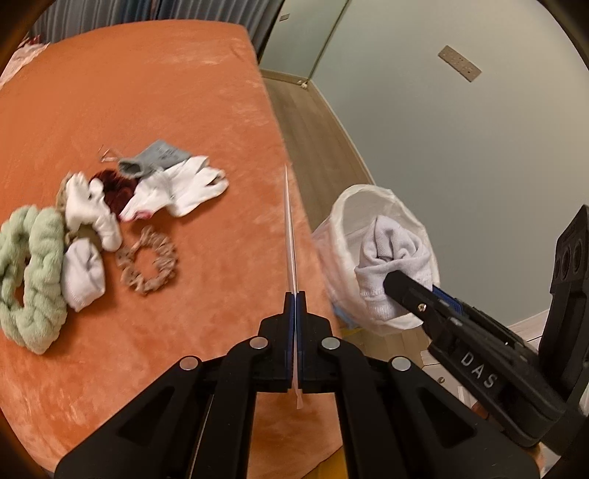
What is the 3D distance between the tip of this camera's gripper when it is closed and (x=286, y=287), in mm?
140

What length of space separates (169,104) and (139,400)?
47.4 cm

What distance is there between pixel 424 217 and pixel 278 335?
1.08 metres

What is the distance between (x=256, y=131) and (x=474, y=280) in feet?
3.20

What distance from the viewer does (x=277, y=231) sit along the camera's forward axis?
302 millimetres

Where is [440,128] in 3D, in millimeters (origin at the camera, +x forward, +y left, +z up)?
(806, -675, 518)

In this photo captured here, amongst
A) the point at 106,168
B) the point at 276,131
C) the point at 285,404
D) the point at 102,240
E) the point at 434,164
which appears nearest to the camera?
the point at 102,240

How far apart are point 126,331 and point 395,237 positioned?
262 millimetres

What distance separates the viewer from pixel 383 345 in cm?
85.0

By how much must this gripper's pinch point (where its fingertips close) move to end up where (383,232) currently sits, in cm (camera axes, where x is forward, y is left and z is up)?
(1.7, -6.0, 3.9)

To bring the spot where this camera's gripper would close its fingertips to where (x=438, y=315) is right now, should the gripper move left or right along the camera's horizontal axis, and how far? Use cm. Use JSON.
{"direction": "right", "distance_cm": 7.5}

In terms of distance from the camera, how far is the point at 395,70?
940 millimetres

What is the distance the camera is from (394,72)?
94.7 cm

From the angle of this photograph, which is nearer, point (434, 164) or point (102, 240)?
point (102, 240)

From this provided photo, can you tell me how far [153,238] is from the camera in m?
0.22

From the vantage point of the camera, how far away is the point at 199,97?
1.238 feet

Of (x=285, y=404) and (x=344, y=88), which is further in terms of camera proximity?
(x=344, y=88)

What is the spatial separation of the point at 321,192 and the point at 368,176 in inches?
14.07

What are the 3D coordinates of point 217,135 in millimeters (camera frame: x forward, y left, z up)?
(341, 134, 177)

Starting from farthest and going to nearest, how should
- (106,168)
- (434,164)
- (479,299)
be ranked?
1. (434,164)
2. (479,299)
3. (106,168)

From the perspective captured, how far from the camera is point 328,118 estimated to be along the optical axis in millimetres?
1518

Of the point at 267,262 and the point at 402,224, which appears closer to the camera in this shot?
the point at 267,262

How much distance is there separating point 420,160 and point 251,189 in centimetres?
97.0

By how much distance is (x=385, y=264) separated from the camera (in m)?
0.15

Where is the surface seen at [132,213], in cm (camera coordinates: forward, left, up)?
(20.5, 18.2, 2.9)

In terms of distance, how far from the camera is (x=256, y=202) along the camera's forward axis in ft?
1.02

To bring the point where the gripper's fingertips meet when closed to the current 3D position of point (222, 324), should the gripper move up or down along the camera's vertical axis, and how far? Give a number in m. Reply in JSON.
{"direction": "down", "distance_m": 0.054}
